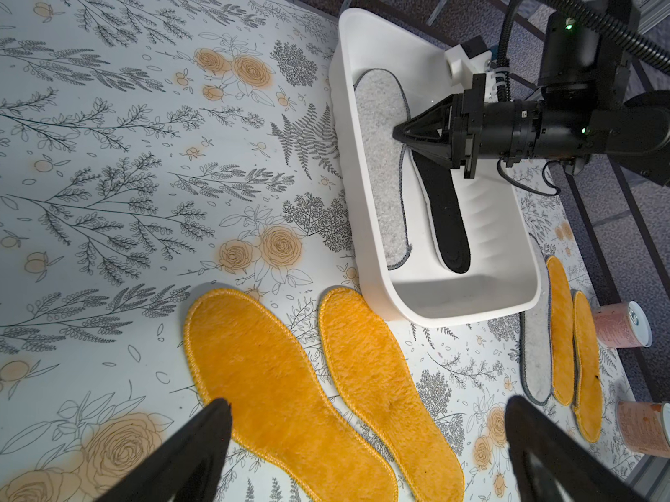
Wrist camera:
From the lens, the light grey insole at (382, 174) is about 13 in away.
Out of the surface at (386, 270) and the black insole at (444, 218), the one further from the camera is the black insole at (444, 218).
The surface at (434, 415) sits 12 in from the camera.
distance from the light grey insole at (382, 174) to the black insole at (444, 218) is roughly 4 in
The 3D distance between the surface at (611, 116) and the surface at (279, 236) comes to 12 in.
